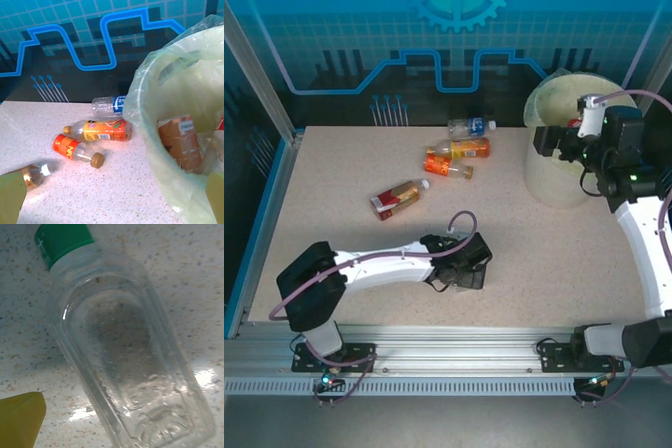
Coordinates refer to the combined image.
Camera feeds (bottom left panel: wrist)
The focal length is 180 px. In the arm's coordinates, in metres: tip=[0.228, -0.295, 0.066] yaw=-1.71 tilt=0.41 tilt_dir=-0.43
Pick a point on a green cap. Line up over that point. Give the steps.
Green cap: pixel (65, 242)
Going straight down, the gripper lands at: (127, 373)
Offset right in the picture ≈ -0.033 m
Offset up in the picture ≈ 0.080 m
Picture right, in the arm's axes = (cos(yaw), sin(yaw)) = (cos(-1.71), sin(-1.71)) = (-0.139, -0.990)
Picture up, in the arm's axes = (-sin(yaw), cos(yaw)) = (0.990, -0.139)
Move = offset right * picture right + offset up * picture up = -0.033 * (-0.139, -0.990) + 0.080 * (0.990, -0.139) = (0.084, 0.022) m
Goal = tip + move = (0.228, -0.295) + (0.084, 0.022) = (0.312, -0.273) m
Distance to move = sqrt(0.084^2 + 0.022^2) = 0.087 m
Already lined up (within 0.02 m)? 0.087 >= 0.02, so no
